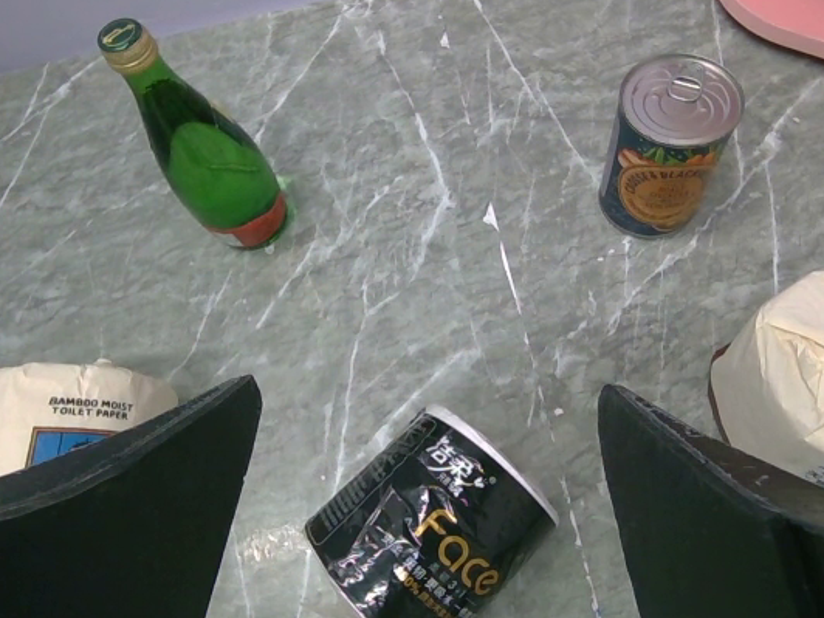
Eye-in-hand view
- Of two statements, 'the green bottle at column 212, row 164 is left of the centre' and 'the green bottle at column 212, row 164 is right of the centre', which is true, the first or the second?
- the first
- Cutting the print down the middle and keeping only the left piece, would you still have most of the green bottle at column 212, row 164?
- yes
